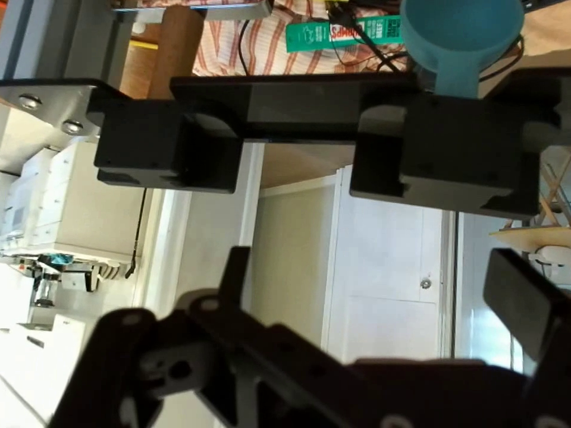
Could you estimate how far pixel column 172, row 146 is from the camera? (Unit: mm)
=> About 255mm.
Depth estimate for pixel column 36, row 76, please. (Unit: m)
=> About 0.278m.
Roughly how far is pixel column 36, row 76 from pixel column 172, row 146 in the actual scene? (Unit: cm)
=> About 10.7cm.
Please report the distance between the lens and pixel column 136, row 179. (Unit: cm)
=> About 27.8cm.
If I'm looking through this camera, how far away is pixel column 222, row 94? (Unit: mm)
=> About 242mm.
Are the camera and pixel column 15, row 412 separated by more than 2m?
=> Yes.
